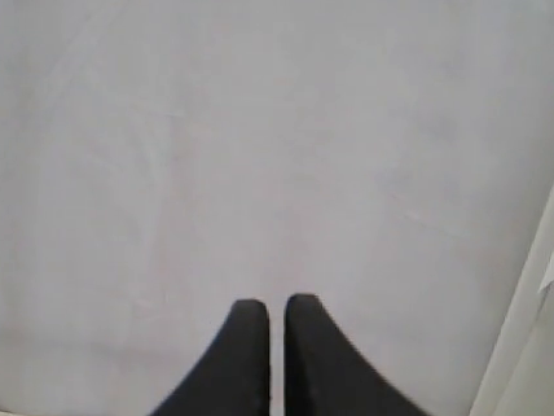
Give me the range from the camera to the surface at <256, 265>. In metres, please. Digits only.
0.837
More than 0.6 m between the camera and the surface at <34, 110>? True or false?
True.
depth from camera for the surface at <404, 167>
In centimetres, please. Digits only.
81.4
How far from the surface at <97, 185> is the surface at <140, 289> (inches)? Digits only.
5.8
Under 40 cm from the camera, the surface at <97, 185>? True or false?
False.
